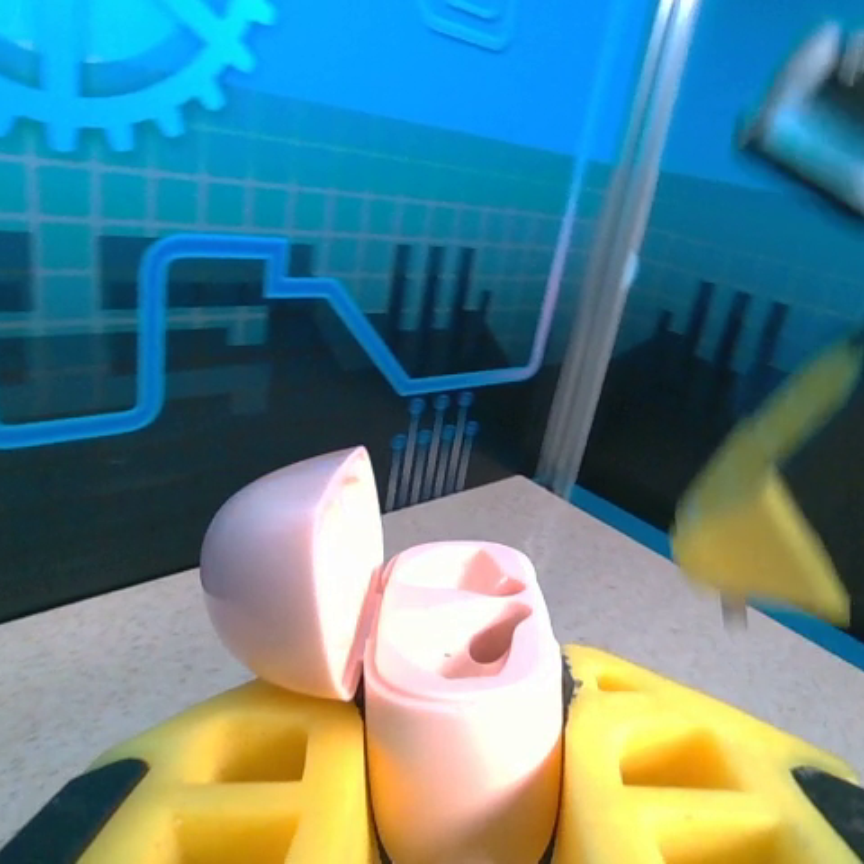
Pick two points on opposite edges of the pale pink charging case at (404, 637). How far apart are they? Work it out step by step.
Actual size ≈ 4.5 cm
Opposite edges: (276, 472), (553, 828)
Apparent size = √((553 − 276)² + (828 − 472)²) = 451 px
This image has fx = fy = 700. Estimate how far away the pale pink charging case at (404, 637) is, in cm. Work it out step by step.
Depth = focal length × actual size / apparent size = 700 × 4.5 / 451 = 7.0 cm
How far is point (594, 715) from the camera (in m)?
0.068
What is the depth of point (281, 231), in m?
0.570
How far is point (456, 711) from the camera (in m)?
0.061
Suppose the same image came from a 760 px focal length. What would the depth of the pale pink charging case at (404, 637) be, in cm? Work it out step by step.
Depth = focal length × actual size / apparent size = 760 × 4.5 / 451 = 7.6 cm
